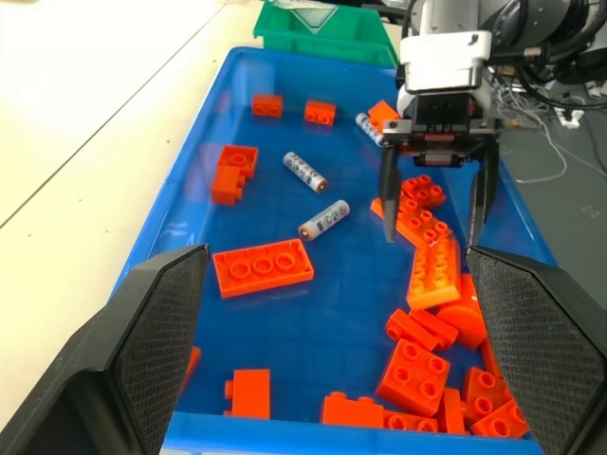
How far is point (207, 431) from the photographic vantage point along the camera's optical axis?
13.7cm

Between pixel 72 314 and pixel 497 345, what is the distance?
0.755 ft

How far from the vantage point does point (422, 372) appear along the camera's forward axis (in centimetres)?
19.8

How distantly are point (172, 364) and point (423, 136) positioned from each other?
21.3 centimetres

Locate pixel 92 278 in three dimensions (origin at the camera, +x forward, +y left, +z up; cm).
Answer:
(24.0, 13.8, -3.2)

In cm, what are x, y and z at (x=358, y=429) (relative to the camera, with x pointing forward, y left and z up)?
(14.4, -2.0, -7.8)

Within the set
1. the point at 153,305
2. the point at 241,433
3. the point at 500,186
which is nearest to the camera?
the point at 153,305

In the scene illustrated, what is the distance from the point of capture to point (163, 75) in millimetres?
438

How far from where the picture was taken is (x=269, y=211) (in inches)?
11.47

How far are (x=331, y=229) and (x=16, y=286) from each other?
0.21 metres

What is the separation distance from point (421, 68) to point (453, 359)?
0.564 ft

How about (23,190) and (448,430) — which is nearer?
(448,430)

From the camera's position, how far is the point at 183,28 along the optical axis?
54.9cm

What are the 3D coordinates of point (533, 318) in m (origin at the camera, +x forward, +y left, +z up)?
(0.070, -0.043, -0.017)

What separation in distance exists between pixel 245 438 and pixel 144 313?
96 millimetres

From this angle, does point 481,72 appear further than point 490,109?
No

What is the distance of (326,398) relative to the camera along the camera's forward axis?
18.7 centimetres

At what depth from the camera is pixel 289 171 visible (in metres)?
0.33

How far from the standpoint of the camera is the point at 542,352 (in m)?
0.07

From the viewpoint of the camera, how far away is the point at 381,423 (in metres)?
0.18

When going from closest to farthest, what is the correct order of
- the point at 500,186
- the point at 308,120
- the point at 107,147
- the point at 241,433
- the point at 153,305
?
the point at 153,305, the point at 241,433, the point at 500,186, the point at 107,147, the point at 308,120

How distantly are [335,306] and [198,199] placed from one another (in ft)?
0.39

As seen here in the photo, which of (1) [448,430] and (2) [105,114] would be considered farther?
(2) [105,114]
